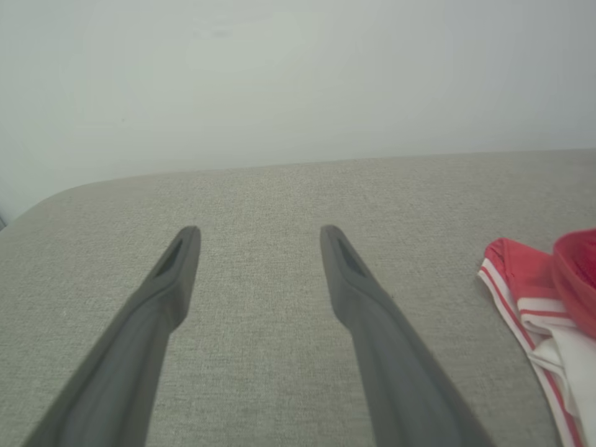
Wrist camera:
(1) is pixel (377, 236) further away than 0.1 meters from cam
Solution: yes
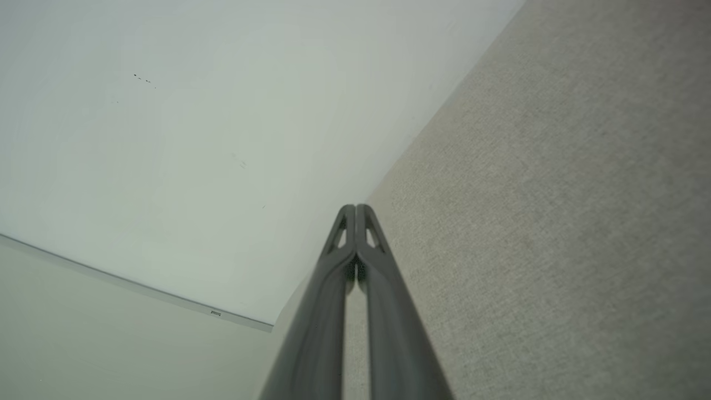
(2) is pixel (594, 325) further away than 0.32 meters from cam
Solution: no
